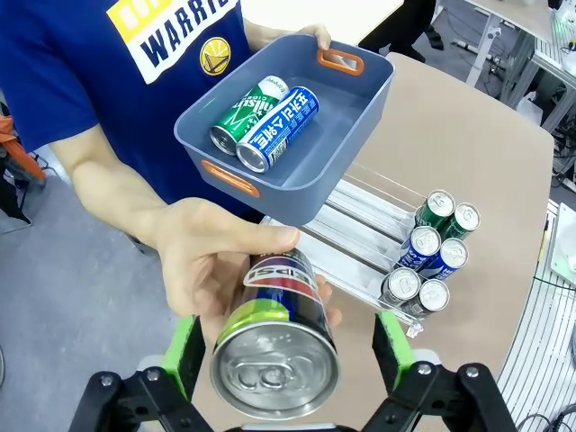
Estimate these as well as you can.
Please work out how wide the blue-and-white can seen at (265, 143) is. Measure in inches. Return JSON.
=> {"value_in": 1.9}
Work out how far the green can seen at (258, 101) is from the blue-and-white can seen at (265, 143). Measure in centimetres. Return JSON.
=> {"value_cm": 7.9}
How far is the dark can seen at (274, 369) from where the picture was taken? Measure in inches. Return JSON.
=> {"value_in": 5.1}
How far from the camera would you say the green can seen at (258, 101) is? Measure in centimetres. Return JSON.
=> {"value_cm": 42.2}
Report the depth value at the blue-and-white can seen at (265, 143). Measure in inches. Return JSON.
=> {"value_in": 15.2}
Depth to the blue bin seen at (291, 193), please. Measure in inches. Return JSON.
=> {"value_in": 12.6}
